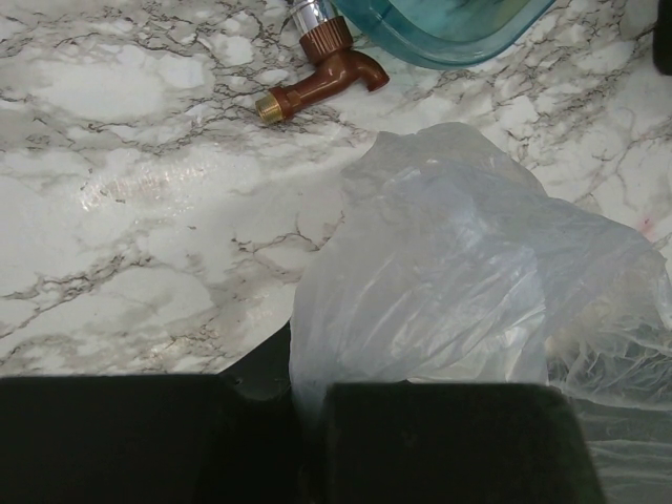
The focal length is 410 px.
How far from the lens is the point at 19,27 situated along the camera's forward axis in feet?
0.888

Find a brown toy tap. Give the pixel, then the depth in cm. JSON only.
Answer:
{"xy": [321, 78], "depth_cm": 31.1}

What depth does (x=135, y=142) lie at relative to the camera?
0.301 meters

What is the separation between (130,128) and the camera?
0.298m

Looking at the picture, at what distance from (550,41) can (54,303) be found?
1.604 ft

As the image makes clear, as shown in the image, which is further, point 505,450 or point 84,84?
point 84,84

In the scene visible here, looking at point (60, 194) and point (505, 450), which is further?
point (60, 194)

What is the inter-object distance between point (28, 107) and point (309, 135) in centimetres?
19.7

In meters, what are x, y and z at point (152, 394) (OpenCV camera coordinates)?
(-0.015, 0.011, 0.032)

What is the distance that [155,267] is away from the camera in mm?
317

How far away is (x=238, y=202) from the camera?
329 mm

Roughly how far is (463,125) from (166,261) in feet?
0.892

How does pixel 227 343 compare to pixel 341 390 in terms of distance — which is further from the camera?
pixel 227 343

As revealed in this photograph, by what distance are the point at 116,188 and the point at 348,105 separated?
193mm

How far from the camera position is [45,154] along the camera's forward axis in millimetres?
285

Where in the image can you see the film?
(462, 285)

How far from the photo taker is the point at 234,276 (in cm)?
33.6

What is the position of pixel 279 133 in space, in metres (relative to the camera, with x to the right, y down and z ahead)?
(-0.047, -0.099, 0.330)

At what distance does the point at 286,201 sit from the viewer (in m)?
0.339
